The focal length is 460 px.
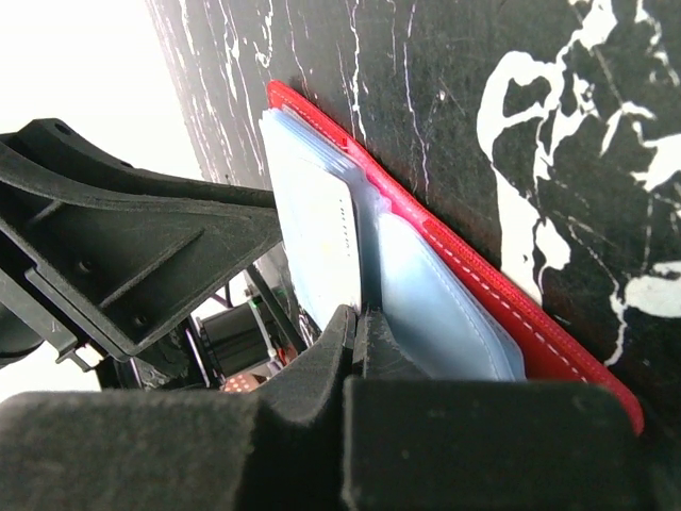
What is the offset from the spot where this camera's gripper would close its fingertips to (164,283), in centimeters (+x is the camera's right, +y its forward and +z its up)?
(-8.0, 5.2, 0.7)

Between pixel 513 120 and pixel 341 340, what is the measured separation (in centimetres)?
6.2

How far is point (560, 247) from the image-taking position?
0.073 meters

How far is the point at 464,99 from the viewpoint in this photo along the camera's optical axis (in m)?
0.083

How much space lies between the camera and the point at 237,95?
25.8 centimetres

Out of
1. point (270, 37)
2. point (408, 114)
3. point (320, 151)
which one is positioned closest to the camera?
point (408, 114)

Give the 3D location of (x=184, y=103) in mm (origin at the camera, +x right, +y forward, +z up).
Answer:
(-169, 522, 166)

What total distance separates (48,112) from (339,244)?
57.9cm

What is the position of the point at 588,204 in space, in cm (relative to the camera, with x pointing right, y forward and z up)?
(3.7, 6.5, 0.7)

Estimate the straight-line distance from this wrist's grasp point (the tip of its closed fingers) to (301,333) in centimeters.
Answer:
24.6

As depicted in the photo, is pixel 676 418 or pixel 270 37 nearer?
pixel 676 418

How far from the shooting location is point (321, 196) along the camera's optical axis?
141 mm

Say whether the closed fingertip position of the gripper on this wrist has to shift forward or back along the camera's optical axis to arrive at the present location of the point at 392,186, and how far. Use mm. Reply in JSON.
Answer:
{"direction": "back", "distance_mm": 33}

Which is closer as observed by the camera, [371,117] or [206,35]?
[371,117]

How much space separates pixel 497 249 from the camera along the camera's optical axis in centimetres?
8.9

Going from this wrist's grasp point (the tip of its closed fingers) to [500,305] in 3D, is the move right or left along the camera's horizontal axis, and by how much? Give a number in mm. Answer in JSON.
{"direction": "right", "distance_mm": 26}

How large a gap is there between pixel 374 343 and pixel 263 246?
0.111 meters

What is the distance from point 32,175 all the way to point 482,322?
0.169m

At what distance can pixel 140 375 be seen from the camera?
38.8cm

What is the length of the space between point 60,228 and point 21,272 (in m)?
0.022

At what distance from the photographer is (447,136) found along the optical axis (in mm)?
92

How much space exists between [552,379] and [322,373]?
0.142ft

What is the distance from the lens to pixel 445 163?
3.76 inches

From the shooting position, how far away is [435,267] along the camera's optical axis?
10.3 cm

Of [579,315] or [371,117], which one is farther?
[371,117]

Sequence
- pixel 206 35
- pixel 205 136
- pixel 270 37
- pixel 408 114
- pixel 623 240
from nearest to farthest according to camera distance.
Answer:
pixel 623 240 → pixel 408 114 → pixel 270 37 → pixel 206 35 → pixel 205 136

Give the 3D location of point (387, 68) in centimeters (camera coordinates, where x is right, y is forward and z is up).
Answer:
(1.1, 10.4, 4.2)
